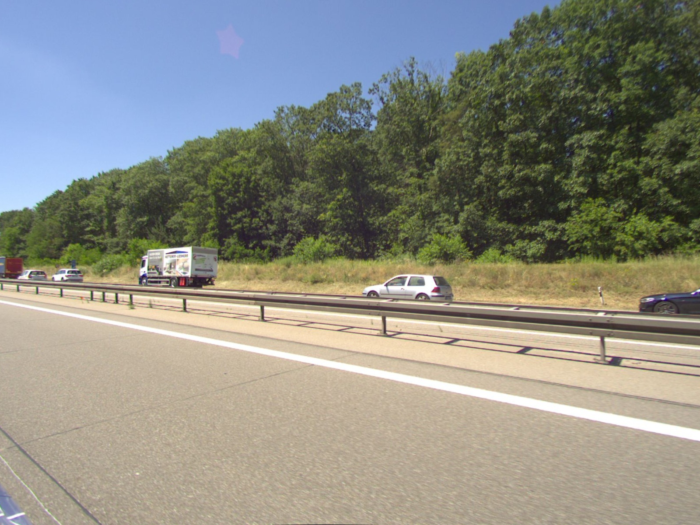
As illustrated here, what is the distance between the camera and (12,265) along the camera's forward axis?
232ft

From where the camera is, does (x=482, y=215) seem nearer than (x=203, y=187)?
Yes

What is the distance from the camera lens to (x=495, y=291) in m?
16.8

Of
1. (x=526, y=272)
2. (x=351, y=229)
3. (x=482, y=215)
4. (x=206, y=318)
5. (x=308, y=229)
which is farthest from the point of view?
(x=308, y=229)

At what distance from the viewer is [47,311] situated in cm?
1464

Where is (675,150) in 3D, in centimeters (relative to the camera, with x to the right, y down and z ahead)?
(2232, -750, 3127)

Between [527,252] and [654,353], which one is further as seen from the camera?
[527,252]

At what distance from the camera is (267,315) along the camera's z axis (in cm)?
1351

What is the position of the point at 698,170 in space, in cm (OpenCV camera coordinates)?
(2292, -591, 3009)

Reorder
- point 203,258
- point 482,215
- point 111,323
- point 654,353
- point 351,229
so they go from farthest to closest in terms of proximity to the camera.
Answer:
point 351,229 > point 482,215 > point 203,258 > point 111,323 > point 654,353

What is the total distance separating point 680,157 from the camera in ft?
121

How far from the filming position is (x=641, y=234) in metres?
32.1

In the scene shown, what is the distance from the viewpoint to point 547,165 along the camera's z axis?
37723 millimetres

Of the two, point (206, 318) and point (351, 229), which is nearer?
point (206, 318)

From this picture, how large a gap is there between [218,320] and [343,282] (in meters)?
24.7

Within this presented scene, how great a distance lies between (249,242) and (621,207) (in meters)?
46.3

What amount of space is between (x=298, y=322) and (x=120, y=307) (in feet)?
28.3

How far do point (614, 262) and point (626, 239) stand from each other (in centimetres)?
496

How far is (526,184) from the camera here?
40178 mm

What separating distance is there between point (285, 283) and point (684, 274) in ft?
94.9

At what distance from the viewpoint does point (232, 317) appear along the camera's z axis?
12795 millimetres

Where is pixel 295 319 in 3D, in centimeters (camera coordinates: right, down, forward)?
(-157, 157, 1241)

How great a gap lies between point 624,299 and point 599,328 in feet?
67.1
